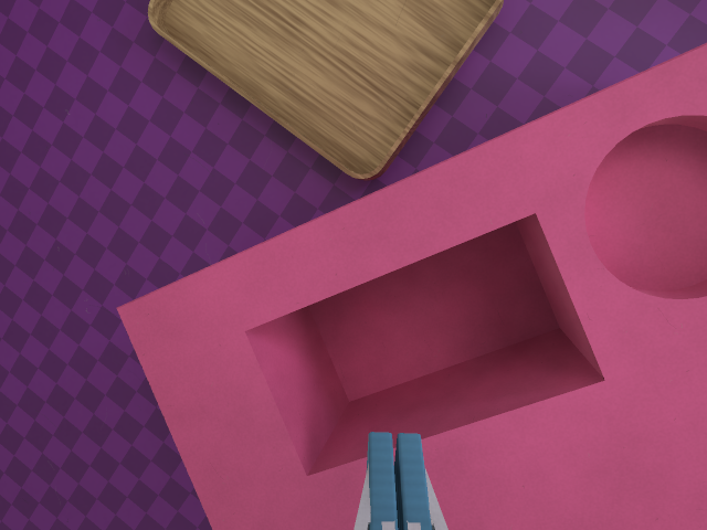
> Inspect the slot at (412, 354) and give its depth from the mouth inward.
63 mm
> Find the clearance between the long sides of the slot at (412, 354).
49 mm
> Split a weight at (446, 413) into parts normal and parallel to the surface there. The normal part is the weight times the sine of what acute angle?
0°
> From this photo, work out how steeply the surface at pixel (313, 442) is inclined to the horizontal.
90°
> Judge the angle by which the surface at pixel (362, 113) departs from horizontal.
0°
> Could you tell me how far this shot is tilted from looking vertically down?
13°
